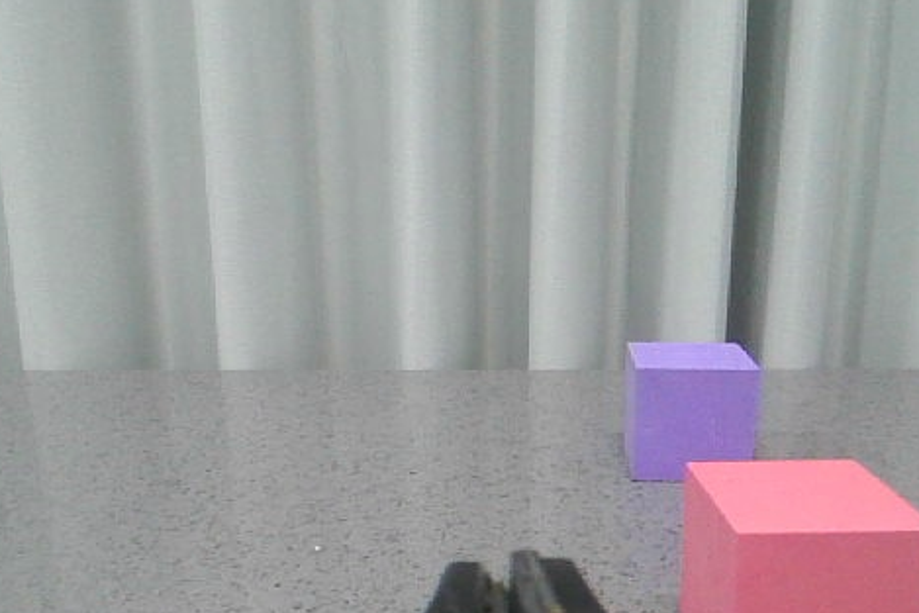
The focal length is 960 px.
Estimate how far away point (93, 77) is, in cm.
69.8
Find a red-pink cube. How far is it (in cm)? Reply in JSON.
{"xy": [806, 557], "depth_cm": 28.5}
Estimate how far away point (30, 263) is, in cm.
69.6
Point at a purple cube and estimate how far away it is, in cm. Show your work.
Pixel: (692, 394)
Endpoints: (626, 412), (757, 412)
Apparent size = 757 − 626 = 131 px
Real size ≈ 6.5 cm
Distance = focal length × real size / apparent size = 960 × 6.5 / 131 = 47.6 cm
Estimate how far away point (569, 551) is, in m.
0.413
